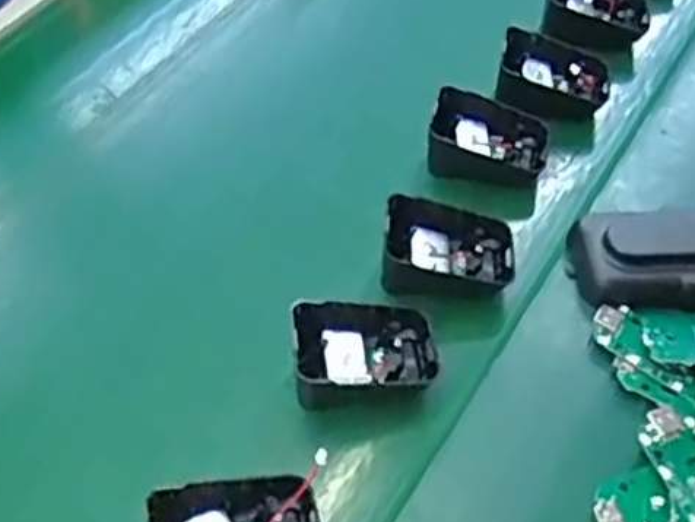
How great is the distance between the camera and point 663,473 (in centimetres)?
39.3

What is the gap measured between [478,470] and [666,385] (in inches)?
3.78

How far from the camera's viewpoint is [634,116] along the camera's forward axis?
53.6 cm

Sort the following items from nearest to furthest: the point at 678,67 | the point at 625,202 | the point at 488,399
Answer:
the point at 488,399 < the point at 625,202 < the point at 678,67

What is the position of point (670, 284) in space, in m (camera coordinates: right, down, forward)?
(0.160, 0.011, 0.444)

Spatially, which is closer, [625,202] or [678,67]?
[625,202]

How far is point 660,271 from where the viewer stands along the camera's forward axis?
17.33 inches

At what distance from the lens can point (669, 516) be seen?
0.385 m

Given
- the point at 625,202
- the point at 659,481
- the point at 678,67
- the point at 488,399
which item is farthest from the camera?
the point at 678,67

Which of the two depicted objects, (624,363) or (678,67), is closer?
(624,363)

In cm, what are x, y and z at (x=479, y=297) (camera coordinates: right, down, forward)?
(7.0, 1.9, 47.9)

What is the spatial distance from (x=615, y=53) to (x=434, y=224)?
20.1 cm

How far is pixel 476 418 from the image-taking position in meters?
0.431

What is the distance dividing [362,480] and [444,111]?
210 millimetres

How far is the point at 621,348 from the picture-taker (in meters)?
0.431

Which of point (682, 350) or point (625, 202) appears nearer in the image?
point (682, 350)

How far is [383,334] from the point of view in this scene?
44.1cm

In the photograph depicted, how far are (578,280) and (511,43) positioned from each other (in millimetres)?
158

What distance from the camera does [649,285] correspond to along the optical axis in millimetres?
444

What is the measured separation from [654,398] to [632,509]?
0.181 ft

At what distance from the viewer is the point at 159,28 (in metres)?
0.612

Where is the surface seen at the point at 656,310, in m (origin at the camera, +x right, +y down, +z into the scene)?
(0.155, 0.024, 0.452)

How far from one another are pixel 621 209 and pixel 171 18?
0.336 m
